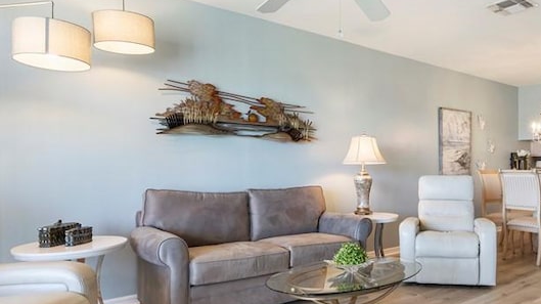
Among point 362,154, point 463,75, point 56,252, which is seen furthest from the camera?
point 463,75

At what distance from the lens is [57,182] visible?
3.34 metres

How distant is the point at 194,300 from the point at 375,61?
3.52 m

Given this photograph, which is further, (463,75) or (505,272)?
(463,75)

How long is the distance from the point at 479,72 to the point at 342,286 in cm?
494

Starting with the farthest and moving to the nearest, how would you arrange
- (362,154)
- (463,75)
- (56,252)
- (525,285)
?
(463,75) > (362,154) > (525,285) > (56,252)

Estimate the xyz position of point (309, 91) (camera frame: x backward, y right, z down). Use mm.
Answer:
(-4356, 483, -663)

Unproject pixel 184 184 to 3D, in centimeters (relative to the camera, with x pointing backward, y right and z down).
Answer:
(-376, -70, 30)

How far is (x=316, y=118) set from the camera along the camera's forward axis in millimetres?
4374

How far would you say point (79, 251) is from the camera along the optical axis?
2.63m

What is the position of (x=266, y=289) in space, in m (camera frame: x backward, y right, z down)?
(-2.95, 0.01, 1.03)

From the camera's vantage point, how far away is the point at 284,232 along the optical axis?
3594 mm

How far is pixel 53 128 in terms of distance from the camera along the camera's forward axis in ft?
11.0

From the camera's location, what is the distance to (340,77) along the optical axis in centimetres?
456

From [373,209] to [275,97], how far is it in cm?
187

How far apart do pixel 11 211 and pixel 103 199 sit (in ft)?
1.79

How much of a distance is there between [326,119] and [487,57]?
2492 mm

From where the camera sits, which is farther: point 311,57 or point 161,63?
point 311,57

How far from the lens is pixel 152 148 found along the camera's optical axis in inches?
144

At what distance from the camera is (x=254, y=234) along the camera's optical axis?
3549mm

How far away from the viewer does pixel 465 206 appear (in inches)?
141

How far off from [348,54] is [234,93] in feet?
5.10

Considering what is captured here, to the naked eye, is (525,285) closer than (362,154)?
Yes
